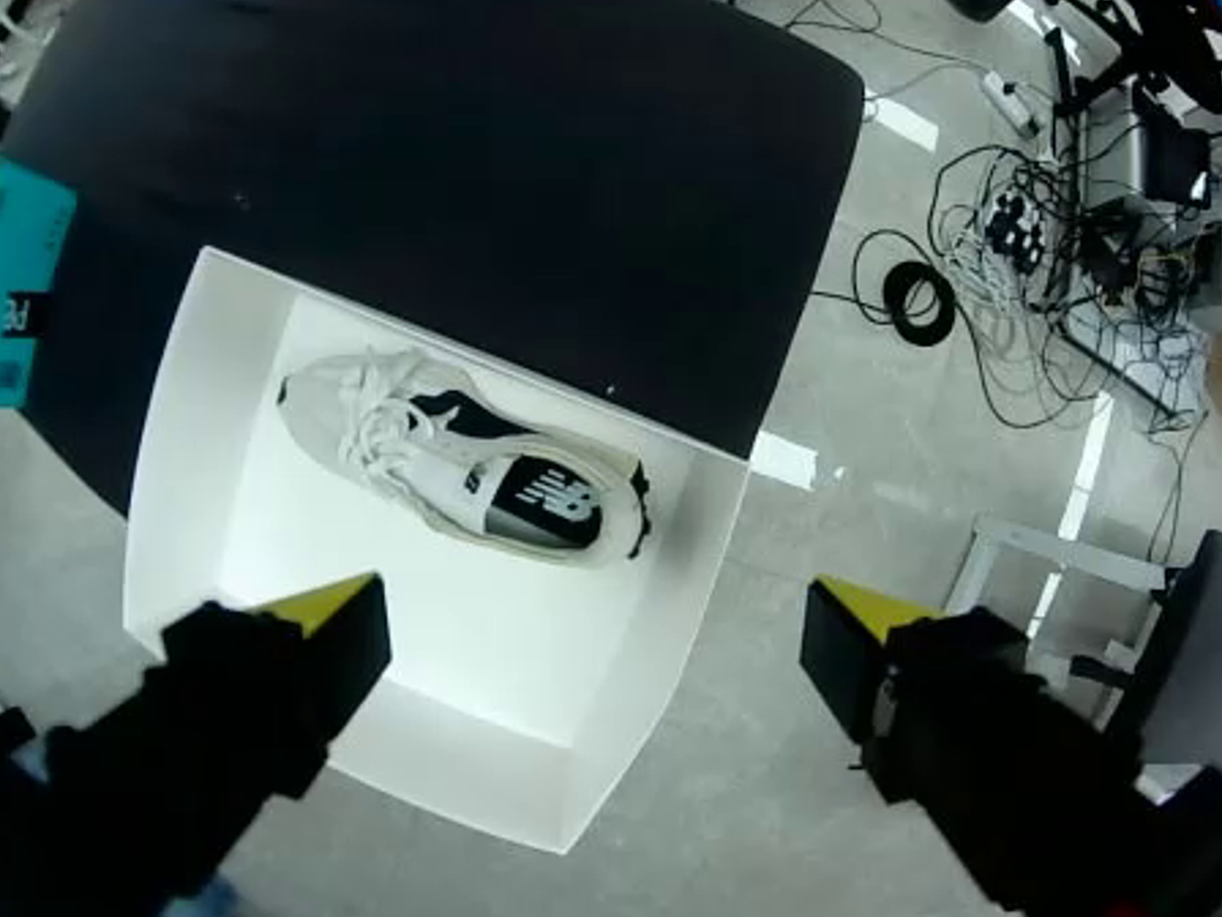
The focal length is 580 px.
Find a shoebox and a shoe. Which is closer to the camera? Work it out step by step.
Shoebox: at (527, 686), depth ~ 44.2 cm
Shoe: at (399, 424), depth ~ 37.3 cm
Depths: 37.3 < 44.2
Answer: shoe
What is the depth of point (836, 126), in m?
0.445
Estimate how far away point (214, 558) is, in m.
0.431
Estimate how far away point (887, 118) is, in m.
1.188
